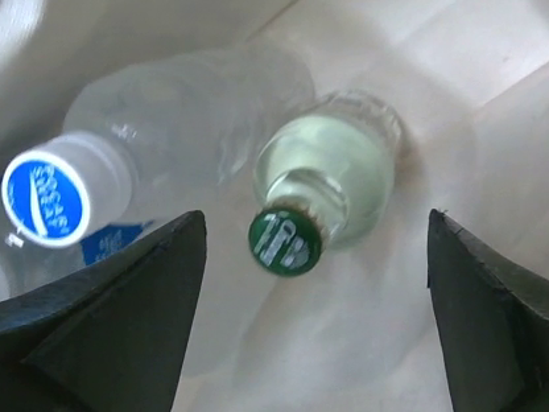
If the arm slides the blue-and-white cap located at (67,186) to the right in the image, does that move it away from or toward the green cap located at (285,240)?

Toward.

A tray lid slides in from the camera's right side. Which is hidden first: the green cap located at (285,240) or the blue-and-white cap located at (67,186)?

The green cap.

